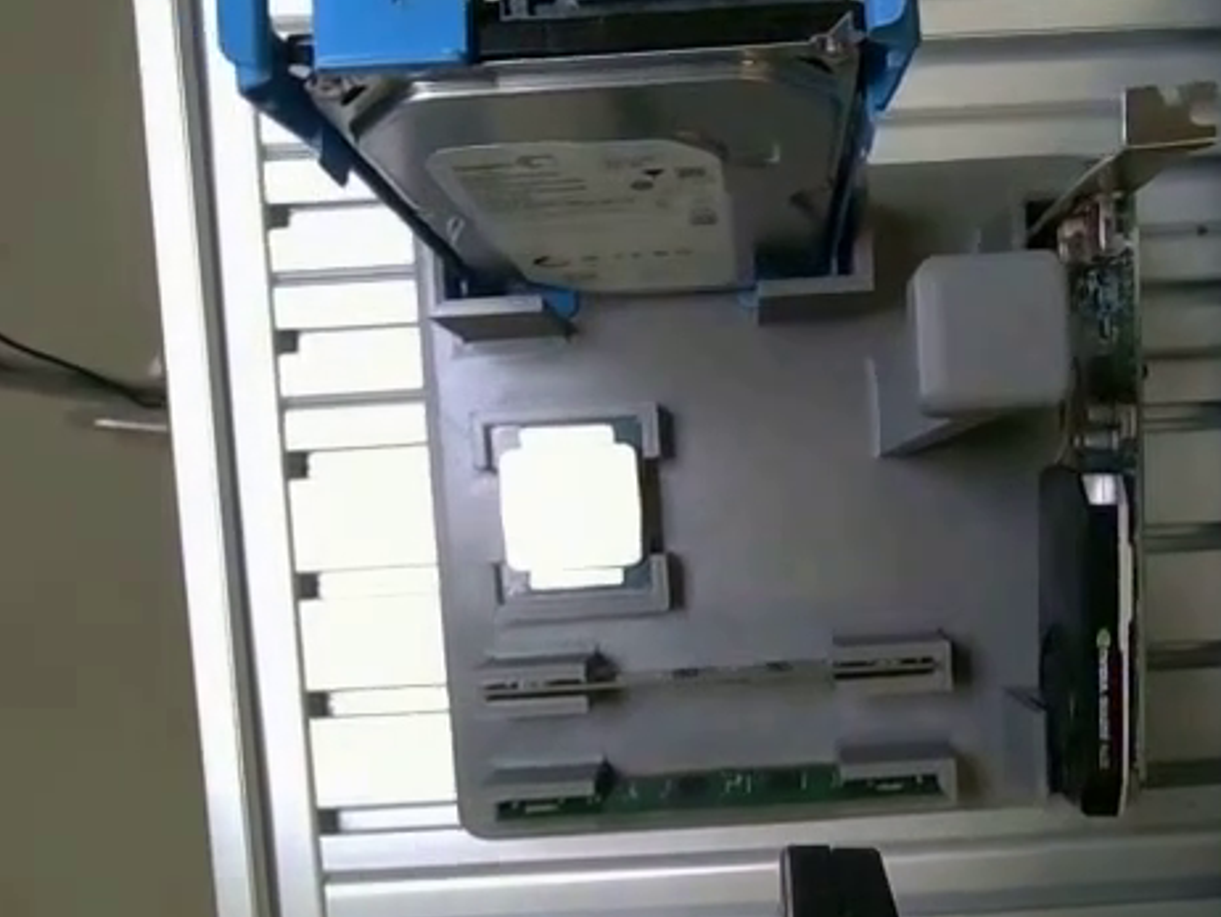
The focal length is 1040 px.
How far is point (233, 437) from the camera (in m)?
0.346
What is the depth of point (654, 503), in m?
0.332
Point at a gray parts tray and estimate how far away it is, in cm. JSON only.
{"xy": [780, 516], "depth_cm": 33.3}
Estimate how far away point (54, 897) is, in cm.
121.1
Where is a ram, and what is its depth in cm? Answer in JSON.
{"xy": [701, 788], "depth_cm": 32.7}
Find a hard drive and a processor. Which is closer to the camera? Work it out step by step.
Hard drive: pixel (625, 159), depth ≈ 21.6 cm
Processor: pixel (569, 508), depth ≈ 31.9 cm
Depths: 21.6 < 31.9
Closer: hard drive
